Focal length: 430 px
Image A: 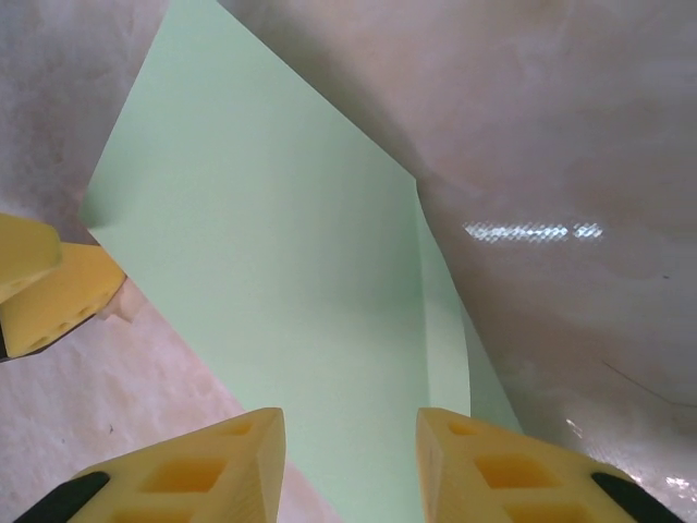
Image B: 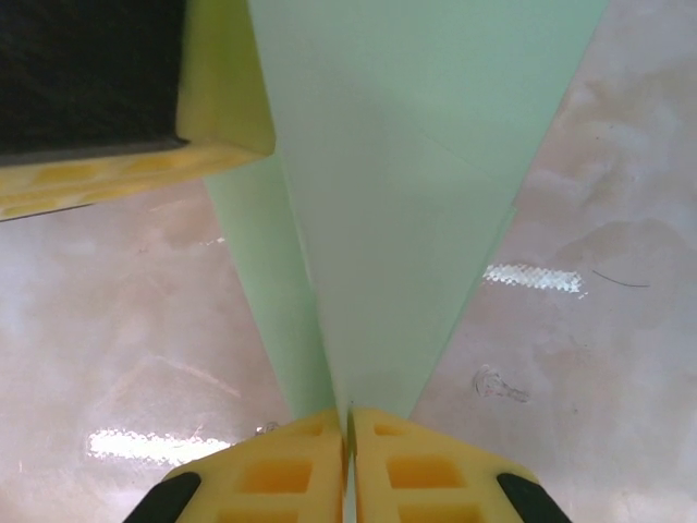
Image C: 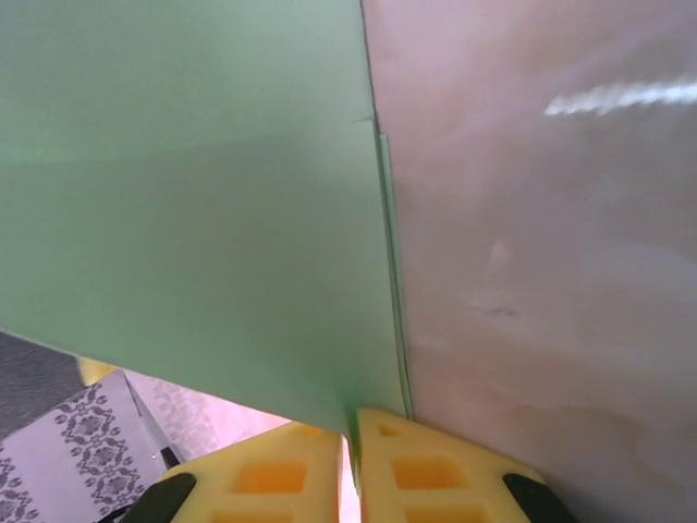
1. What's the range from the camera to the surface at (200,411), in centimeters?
25.9 centimetres.
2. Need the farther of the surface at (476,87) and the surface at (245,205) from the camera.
The surface at (245,205).
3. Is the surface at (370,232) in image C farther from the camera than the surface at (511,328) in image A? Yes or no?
No.
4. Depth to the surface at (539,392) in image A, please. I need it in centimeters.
10.6 centimetres.
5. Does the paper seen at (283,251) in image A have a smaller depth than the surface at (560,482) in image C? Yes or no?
No.
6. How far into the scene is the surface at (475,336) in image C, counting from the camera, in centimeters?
6.4 centimetres.
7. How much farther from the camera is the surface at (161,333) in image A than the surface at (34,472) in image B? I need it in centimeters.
8.7 centimetres.
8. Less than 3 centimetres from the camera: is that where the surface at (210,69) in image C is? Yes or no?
No.
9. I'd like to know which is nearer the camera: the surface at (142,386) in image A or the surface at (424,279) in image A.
The surface at (424,279) in image A.
